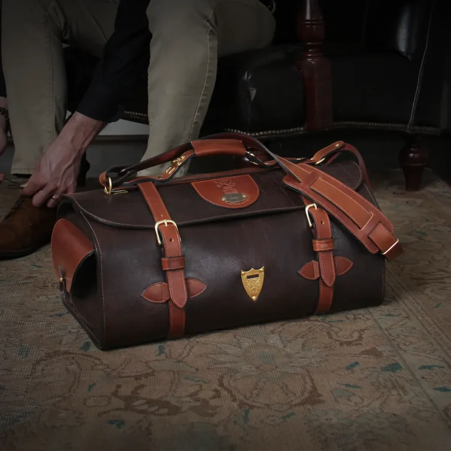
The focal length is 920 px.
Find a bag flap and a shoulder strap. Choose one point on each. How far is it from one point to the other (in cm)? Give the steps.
Bag flap: pixel (204, 198), depth ≈ 144.5 cm
Shoulder strap: pixel (344, 206), depth ≈ 146.9 cm
Offset in the image plane ≈ 22.4 cm
Depth offset = 146.9 - 144.5 = 2.4 cm
Straight-line distance = sqrt(offset in the image plane^2 + depth offset^2) = sqrt(22.4^2 + 2.4^2) = 22.5 cm
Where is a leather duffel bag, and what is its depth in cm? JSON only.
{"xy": [221, 243], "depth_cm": 141.8}
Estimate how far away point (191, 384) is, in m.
1.33
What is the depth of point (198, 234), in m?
1.42
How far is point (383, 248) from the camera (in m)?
1.47
